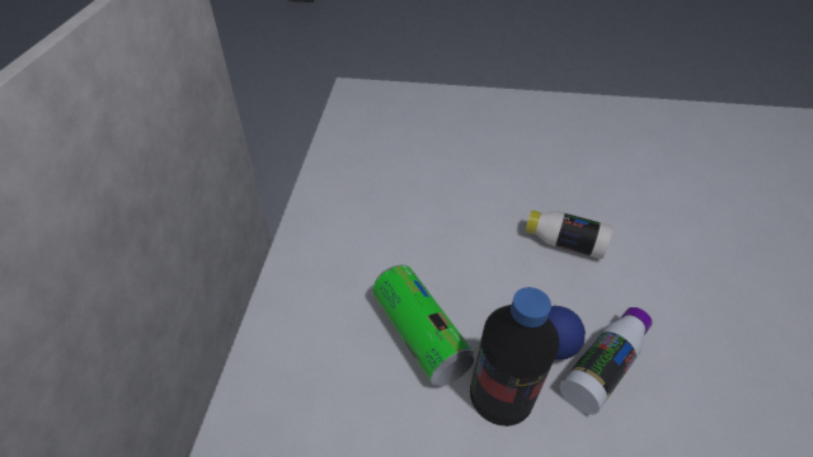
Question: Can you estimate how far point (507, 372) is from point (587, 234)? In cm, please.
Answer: 26.8

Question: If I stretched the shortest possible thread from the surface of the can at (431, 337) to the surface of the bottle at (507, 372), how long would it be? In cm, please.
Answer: 0.5

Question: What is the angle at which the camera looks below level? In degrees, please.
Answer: 46

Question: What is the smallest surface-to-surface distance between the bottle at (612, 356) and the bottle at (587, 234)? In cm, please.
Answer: 8.2

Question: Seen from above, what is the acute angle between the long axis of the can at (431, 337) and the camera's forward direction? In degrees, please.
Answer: 31

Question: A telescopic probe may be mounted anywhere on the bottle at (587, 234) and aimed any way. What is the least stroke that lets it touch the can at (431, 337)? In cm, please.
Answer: 16.8

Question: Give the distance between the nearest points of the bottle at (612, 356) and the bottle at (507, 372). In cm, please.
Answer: 2.3

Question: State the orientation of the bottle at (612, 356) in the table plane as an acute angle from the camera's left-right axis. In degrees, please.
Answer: 46

